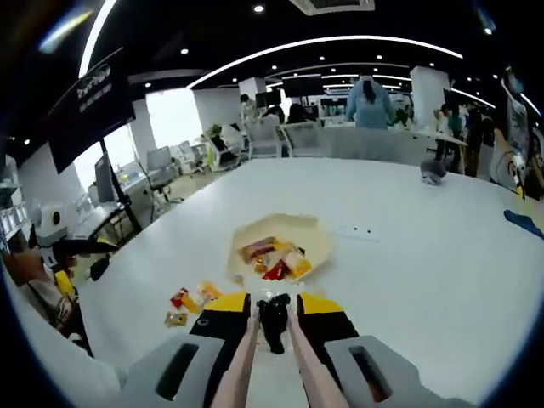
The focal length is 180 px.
distance camera to the container @ (319,242): 0.4 meters
camera range to the point at (149,121): 3.5 meters
depth of the point at (252,104): 3.8 meters
sensor-to-point at (189,76) distance: 3.7 meters
the point at (142,103) z distance from camera: 3.2 meters
